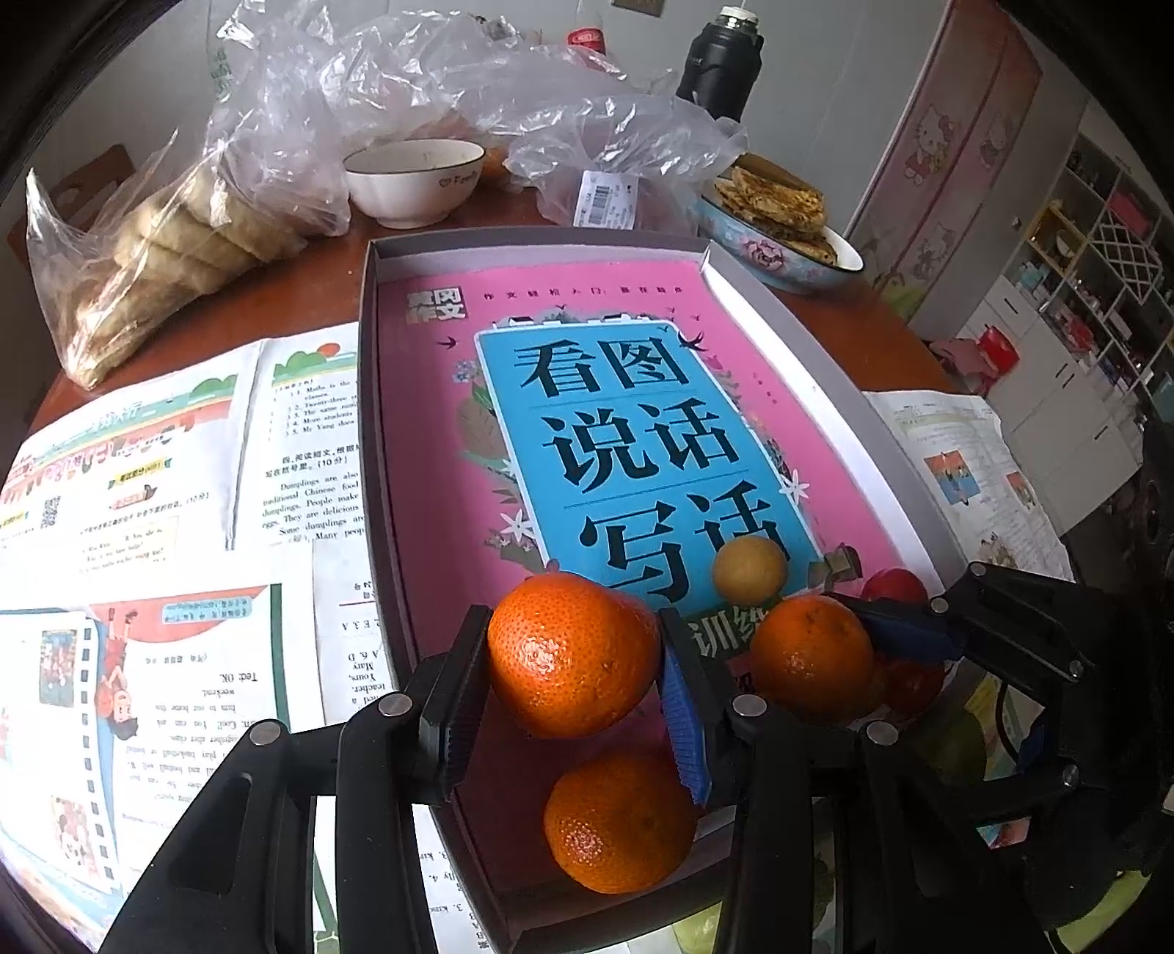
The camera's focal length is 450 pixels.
1. What is the camera-relative position of the mandarin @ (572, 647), in cm, with the axes x forward, y left, z up?
(9.3, 0.1, -3.1)
